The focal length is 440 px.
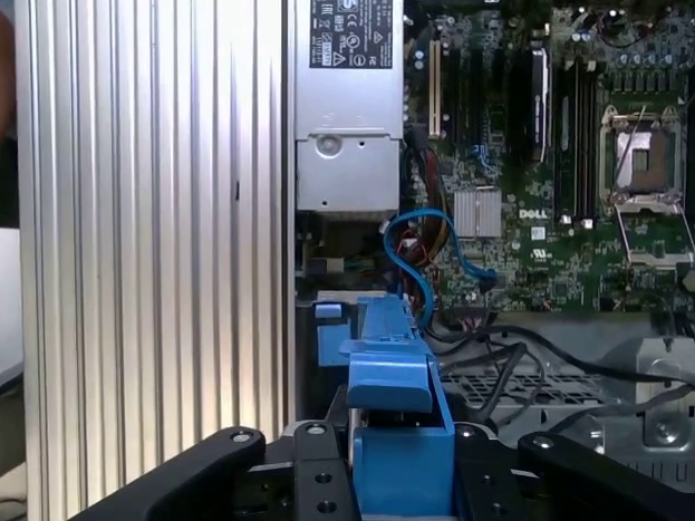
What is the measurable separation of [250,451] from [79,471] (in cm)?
43.7

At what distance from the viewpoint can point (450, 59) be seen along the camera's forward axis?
15.97 inches

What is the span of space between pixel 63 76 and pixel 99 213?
0.139 metres

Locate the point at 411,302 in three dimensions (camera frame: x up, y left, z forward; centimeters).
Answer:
(-3.4, -5.1, 35.7)

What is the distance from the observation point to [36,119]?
0.434 meters

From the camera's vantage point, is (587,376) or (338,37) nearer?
(338,37)

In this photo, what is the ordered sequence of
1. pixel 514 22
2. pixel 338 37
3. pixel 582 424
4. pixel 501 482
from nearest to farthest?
pixel 501 482 < pixel 338 37 < pixel 582 424 < pixel 514 22

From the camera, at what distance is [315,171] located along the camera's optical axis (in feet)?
0.880

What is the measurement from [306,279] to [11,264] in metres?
0.416

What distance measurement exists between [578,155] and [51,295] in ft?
1.709

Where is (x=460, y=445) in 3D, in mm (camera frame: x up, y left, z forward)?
(-47, -29, 111)

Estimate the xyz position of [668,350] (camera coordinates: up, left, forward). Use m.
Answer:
(-0.070, -0.248, 0.336)

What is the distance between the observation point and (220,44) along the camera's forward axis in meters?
0.431

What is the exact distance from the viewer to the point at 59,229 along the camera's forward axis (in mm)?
433

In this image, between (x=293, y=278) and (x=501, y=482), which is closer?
(x=501, y=482)

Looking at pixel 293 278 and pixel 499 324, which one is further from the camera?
pixel 499 324

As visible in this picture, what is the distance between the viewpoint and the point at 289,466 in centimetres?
10.5

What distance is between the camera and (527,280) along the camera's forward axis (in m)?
0.416

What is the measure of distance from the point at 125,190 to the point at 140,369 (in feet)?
0.580

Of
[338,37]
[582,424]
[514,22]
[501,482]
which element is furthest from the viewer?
[514,22]

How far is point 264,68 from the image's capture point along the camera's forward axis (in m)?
0.433

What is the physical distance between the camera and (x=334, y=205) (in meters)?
0.268

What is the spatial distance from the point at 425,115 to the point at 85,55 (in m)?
0.335
